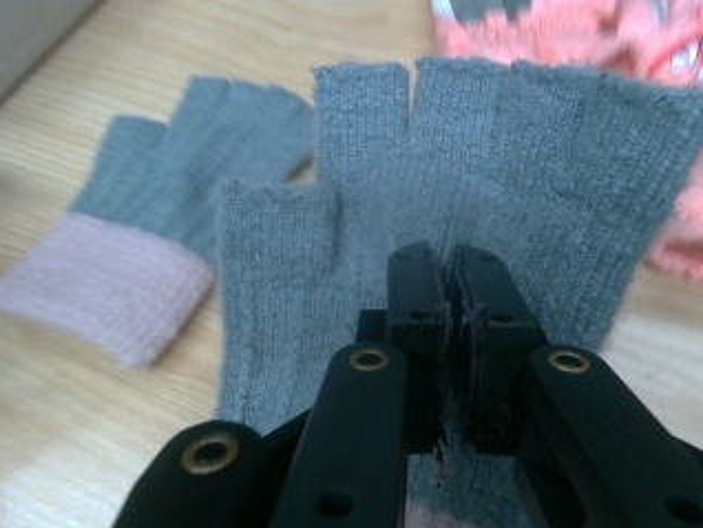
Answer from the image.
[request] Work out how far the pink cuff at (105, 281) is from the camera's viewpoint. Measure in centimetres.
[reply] 19.6 cm
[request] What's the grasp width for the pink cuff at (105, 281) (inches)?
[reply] 2.0 in
